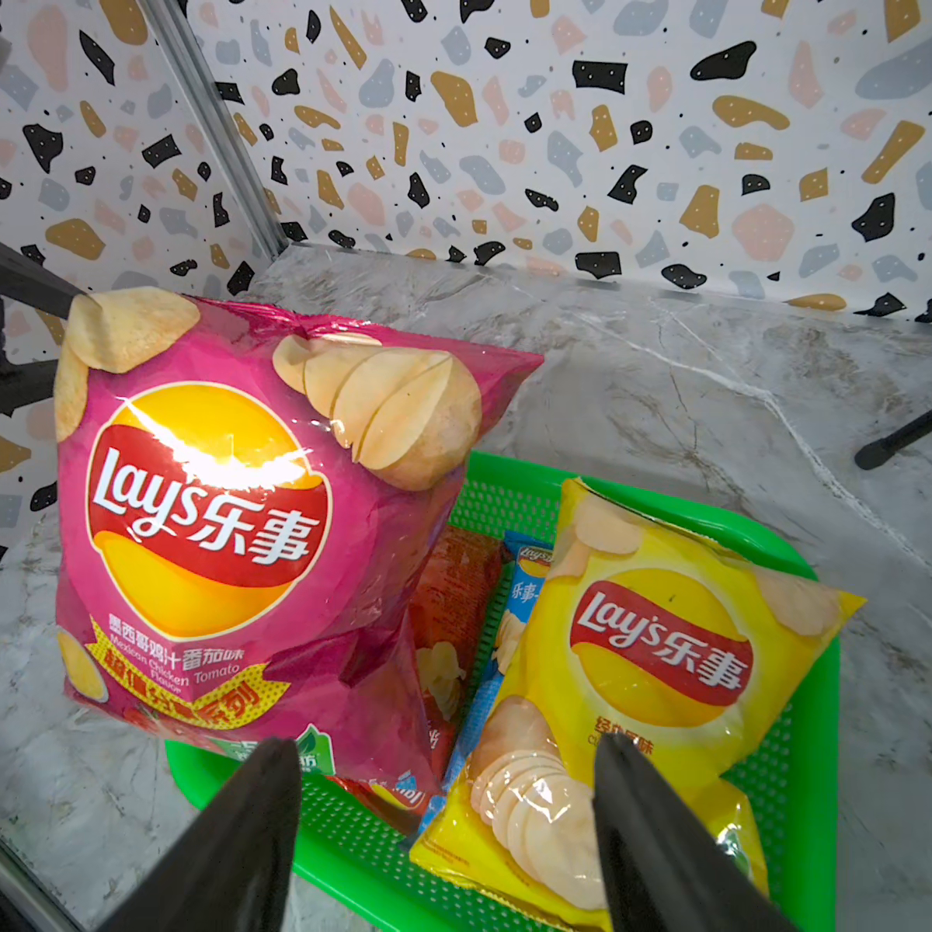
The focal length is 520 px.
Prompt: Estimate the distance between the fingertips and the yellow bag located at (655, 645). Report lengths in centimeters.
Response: Approximately 18.7 cm.

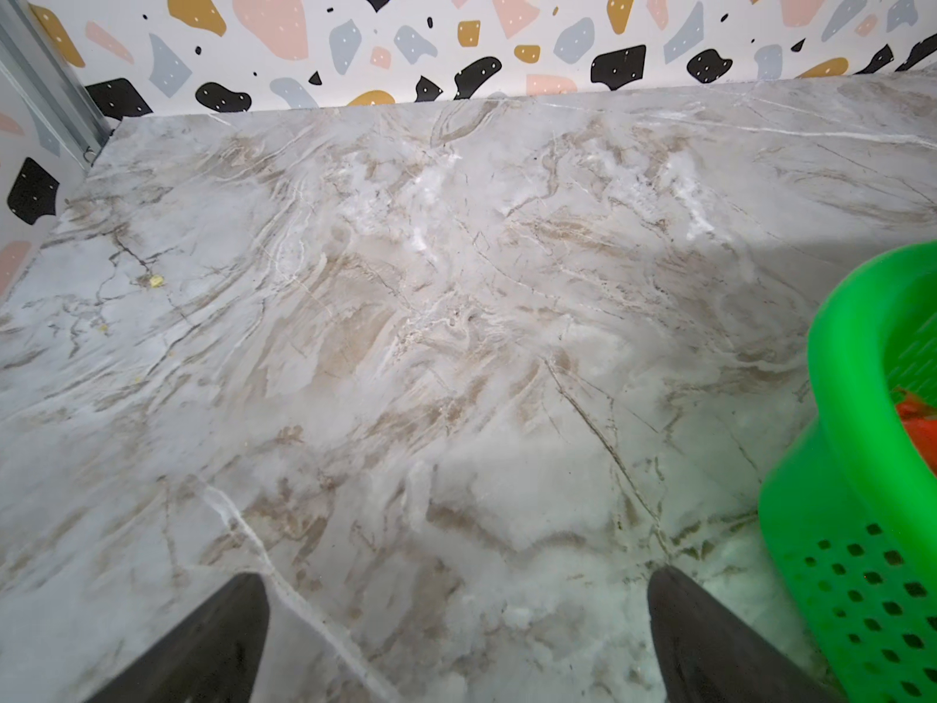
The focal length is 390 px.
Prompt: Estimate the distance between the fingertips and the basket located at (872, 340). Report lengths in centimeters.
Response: Approximately 12.9 cm.

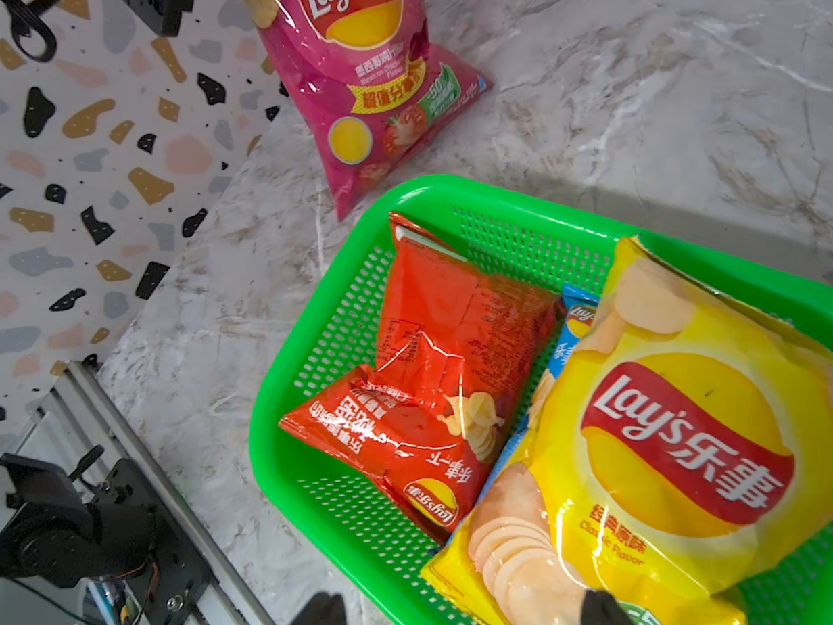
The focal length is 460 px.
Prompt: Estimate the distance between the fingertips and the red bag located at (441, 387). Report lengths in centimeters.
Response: Approximately 23.4 cm.

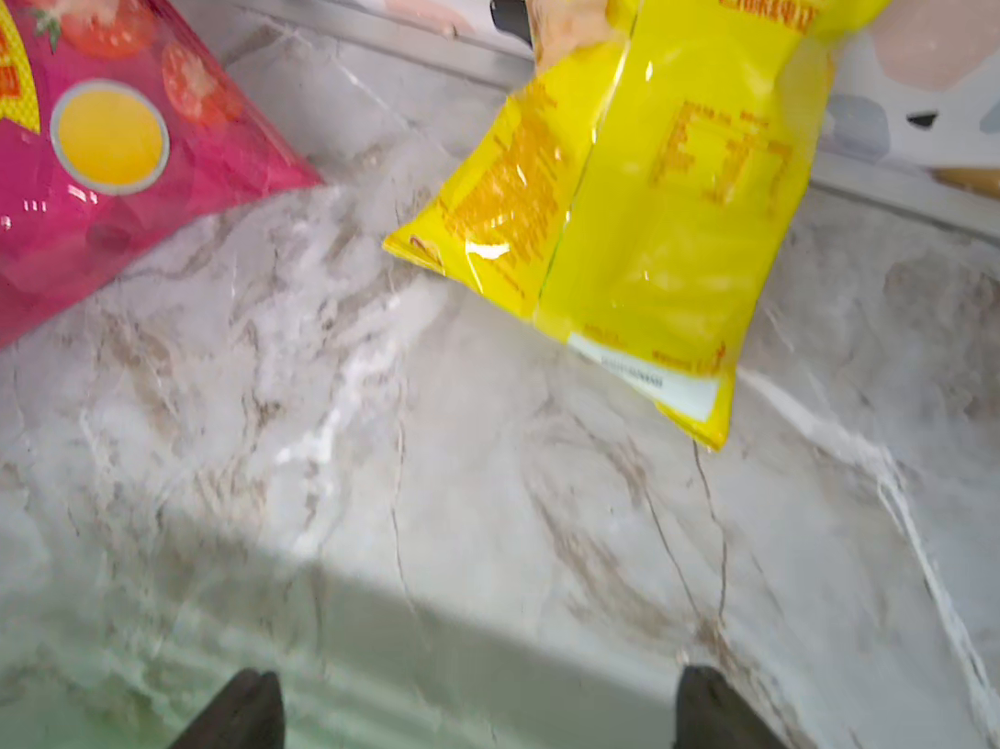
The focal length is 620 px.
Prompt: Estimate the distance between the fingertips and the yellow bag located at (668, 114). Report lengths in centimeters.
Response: Approximately 17.8 cm.

